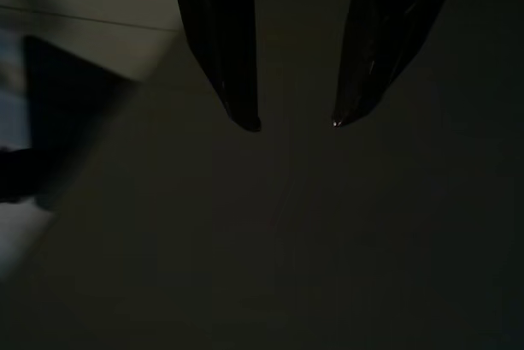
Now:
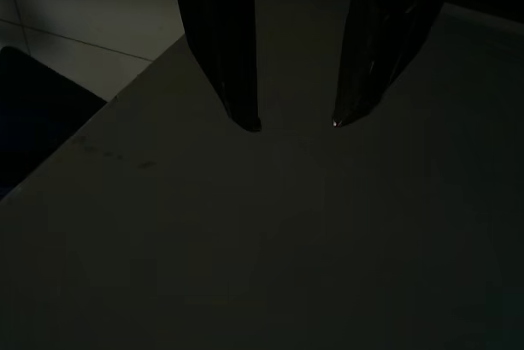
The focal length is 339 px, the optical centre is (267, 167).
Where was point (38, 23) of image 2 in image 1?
[50, 7]
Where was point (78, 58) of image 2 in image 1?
[94, 38]
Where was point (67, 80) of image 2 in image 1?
[88, 61]
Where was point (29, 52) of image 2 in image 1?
[47, 38]
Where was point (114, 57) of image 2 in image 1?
[129, 33]
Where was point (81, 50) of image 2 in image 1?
[96, 29]
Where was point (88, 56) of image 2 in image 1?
[104, 34]
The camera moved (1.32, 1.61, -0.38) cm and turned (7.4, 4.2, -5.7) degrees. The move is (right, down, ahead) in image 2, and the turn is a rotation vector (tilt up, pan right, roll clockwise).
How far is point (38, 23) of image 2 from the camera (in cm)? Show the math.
In image 1: (50, 7)
Lens distortion: small
With the camera's turn undone = (50, 7) rotated by (-7.4, -4.2, 5.7) degrees = (42, 30)
Disparity in y = 30 - 23 = 7 px, too small to triangulate
Depth ≈ 80.4 cm
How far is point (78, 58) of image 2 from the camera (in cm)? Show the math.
In image 1: (94, 38)
Lens distortion: small
With the camera's turn undone = (94, 38) rotated by (-7.4, -4.2, 5.7) degrees = (82, 65)
Disparity in y = 65 - 58 = 7 px, too small to triangulate
Depth ≈ 82.5 cm
